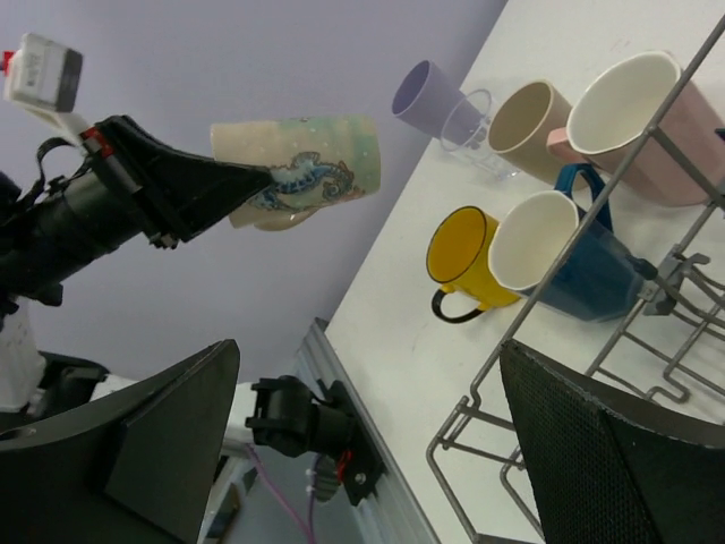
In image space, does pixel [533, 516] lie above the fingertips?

No

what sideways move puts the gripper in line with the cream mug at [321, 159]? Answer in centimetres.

4.1 centimetres to the left

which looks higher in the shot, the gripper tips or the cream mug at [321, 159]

The cream mug at [321, 159]

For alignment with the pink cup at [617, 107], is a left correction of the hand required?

No

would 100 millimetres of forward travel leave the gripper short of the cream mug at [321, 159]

Yes

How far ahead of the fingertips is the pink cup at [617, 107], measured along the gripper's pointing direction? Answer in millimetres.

Around 247 millimetres

